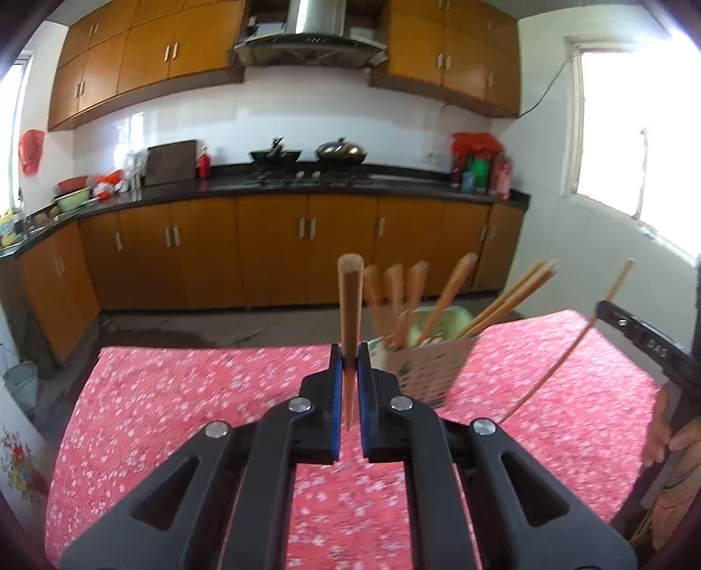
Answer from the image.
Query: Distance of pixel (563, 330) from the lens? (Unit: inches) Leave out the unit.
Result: 21.4
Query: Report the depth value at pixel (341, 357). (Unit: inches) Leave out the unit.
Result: 4.3
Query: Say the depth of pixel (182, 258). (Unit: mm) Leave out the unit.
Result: 1291
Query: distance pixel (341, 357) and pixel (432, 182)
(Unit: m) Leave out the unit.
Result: 2.047
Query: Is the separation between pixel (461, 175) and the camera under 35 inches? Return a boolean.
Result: false
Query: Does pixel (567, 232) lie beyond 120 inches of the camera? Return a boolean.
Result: false
